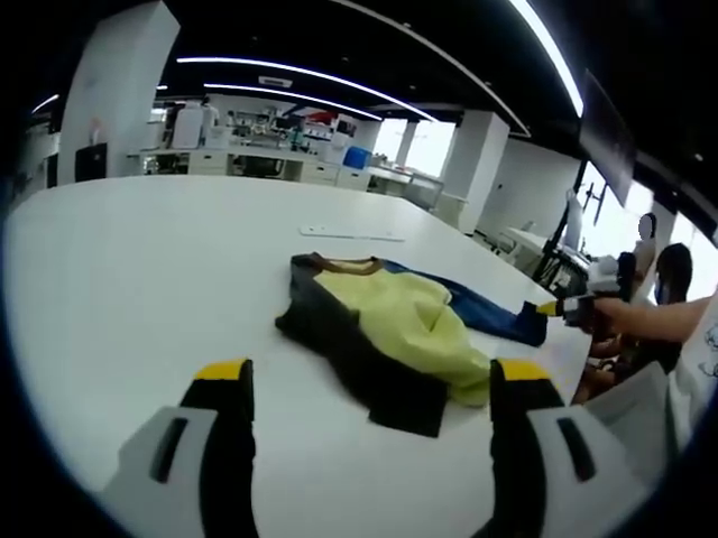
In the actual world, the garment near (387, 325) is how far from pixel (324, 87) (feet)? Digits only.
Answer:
22.9
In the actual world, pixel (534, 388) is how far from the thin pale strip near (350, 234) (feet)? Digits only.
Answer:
1.8
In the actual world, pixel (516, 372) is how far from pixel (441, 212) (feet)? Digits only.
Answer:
13.9
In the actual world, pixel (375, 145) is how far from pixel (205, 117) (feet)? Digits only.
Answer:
18.9
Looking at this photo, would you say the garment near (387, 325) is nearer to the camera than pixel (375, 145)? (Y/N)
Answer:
Y
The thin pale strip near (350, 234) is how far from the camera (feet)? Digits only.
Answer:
1.9
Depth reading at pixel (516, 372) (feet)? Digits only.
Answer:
0.3
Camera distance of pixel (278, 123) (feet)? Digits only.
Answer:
17.3
